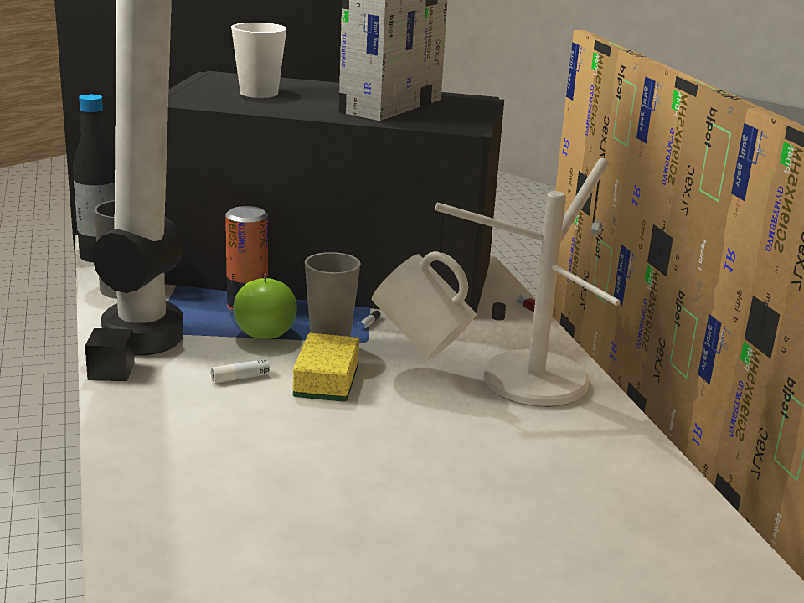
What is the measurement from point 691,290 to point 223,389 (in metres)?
0.637

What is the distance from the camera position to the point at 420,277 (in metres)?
1.212

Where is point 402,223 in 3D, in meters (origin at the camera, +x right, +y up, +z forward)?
(0.001, 0.100, 1.381)

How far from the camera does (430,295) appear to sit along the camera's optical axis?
120.5cm

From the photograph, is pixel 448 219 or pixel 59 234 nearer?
pixel 448 219

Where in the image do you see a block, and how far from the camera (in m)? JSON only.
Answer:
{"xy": [110, 354], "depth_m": 1.205}

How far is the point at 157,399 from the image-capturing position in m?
1.187

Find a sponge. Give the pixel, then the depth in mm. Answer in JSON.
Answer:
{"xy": [326, 367], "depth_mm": 1199}

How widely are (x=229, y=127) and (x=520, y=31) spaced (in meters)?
3.619

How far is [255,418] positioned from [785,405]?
2.004 ft

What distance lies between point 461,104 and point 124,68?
0.494m

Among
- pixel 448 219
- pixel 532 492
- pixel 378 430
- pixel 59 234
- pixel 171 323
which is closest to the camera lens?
pixel 532 492

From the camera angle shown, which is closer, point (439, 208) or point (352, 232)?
point (439, 208)

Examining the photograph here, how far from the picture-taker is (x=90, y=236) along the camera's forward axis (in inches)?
59.65

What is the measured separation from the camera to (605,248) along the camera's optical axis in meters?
1.666

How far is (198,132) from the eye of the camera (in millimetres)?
1379

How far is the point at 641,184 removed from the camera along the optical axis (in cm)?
154.6

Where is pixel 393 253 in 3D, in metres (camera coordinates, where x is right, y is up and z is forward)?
(-0.011, 0.063, 1.399)

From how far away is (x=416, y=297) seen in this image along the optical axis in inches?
47.40
